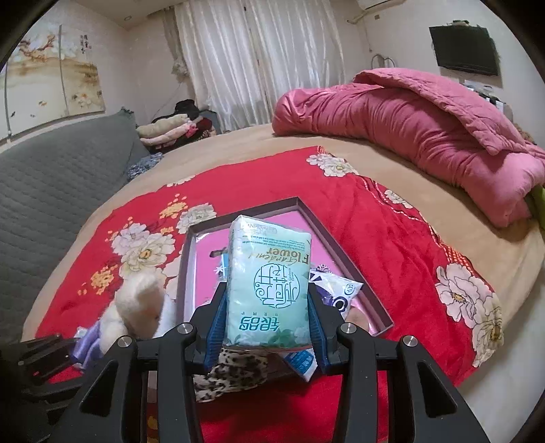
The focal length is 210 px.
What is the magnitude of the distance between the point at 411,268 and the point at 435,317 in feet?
0.265

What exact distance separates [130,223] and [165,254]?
0.295 m

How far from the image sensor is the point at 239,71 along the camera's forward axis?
2105 mm

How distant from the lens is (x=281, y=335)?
0.095 metres

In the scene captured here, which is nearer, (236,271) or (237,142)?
(236,271)

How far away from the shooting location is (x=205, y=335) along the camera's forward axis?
2.94 inches

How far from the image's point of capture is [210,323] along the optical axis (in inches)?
3.24

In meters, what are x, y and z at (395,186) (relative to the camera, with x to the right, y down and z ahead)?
(0.307, -0.114, 0.435)

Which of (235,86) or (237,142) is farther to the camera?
(235,86)

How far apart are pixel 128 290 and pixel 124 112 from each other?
2136 millimetres

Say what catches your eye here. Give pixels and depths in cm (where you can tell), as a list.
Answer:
- grey headboard (44, 191)
- pale green tissue pack (269, 283): 10.5 cm

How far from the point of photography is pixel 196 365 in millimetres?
64

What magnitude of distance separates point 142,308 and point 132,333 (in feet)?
0.078

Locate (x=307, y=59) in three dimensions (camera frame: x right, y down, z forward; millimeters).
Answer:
(526, -2403, 2122)

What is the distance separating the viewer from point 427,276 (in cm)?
21.5

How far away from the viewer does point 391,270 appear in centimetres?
24.6

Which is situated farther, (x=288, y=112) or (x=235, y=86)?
(x=235, y=86)

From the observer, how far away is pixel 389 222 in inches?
12.68
